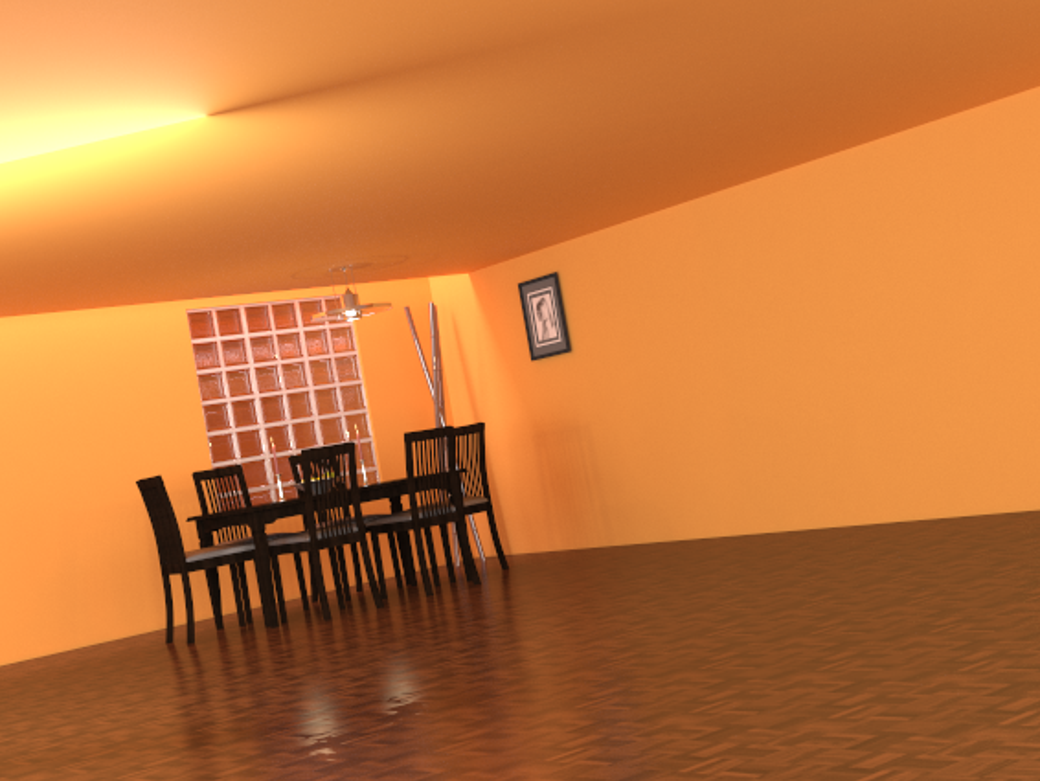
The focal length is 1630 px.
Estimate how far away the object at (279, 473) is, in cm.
804.7
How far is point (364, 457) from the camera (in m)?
8.423
